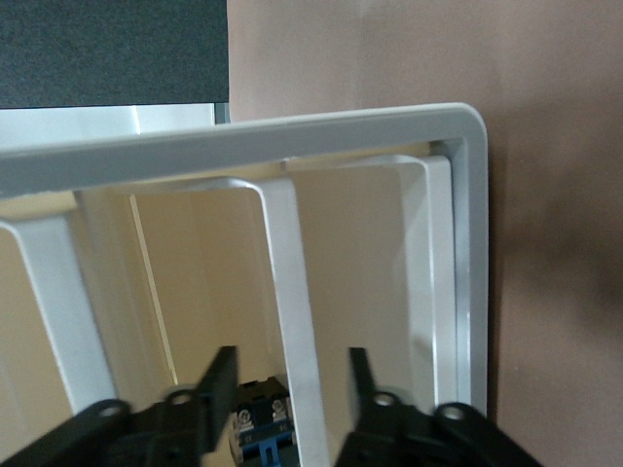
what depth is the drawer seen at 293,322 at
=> about 6 inches
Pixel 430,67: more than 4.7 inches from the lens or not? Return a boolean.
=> true
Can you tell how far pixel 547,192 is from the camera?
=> about 5 inches
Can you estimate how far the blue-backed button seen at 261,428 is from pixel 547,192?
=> about 7 inches
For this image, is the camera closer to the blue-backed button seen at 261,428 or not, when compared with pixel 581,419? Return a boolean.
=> false
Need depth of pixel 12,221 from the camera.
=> about 4 inches
